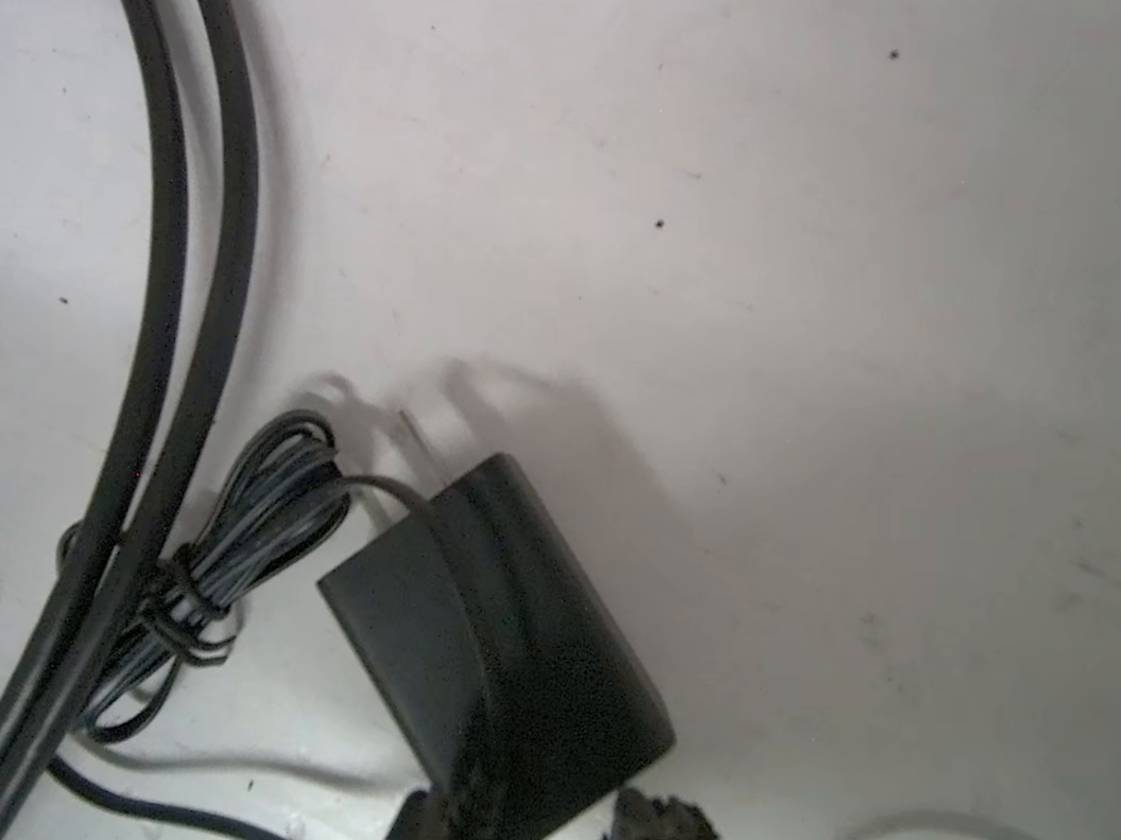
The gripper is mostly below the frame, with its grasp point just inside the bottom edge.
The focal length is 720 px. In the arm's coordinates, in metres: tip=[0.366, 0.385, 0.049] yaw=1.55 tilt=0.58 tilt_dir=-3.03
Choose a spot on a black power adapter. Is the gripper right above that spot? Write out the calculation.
Black power adapter: pixel (502, 641)
Spot straight below the gripper: (522, 788)
Offset right in the image: about -0.003 m
Offset up in the image: about 0.020 m
Image right, in the arm's axes = (cos(yaw), sin(yaw)) = (cos(1.55), sin(1.55)) = (0.021, 1.000)
Image up, in the arm's axes = (-sin(yaw), cos(yaw)) = (-1.000, 0.021)
Move = offset right * image right + offset up * image up = -0.003 * (0.021, 1.000) + 0.020 * (-1.000, 0.021) = (-0.020, -0.003) m
Target = tip + move = (0.366, 0.385) + (-0.020, -0.003) = (0.346, 0.382) m
Distance to move = sqrt((-0.020)^2 + (-0.003)^2) = 0.02022 m
Lined up (within 0.02 m)? 0.02022 >= 0.02, so no
